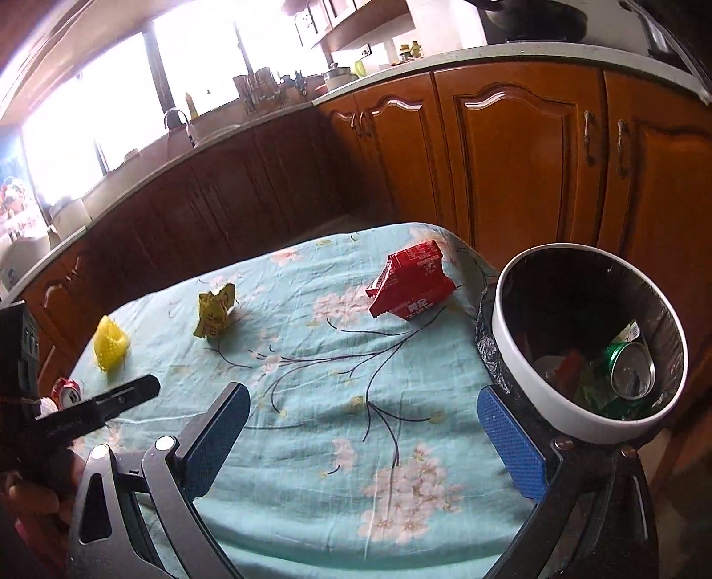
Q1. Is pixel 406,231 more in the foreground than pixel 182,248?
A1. Yes.

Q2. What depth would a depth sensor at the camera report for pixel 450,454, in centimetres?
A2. 15.1cm.

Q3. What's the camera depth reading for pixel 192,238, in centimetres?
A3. 123.8cm.

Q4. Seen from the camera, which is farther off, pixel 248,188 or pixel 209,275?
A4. Pixel 248,188.

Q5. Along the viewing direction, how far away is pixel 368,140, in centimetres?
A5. 96.8cm.

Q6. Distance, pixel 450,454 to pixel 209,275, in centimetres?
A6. 48.5cm.

